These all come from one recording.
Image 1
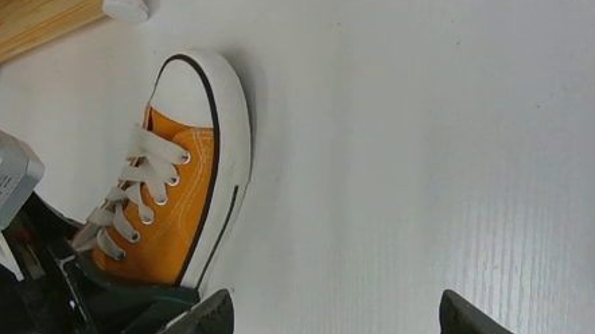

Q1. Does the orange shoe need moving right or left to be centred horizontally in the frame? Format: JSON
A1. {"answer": "right"}

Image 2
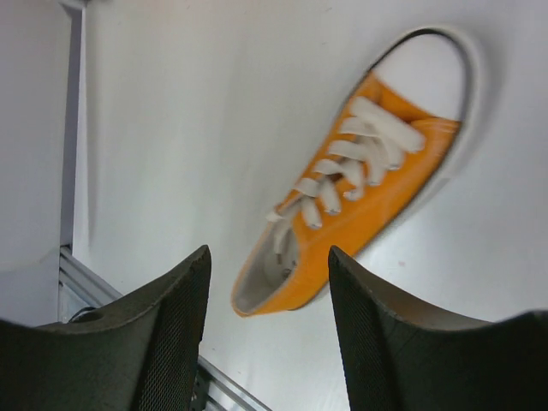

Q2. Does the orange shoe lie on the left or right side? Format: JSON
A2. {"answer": "right"}

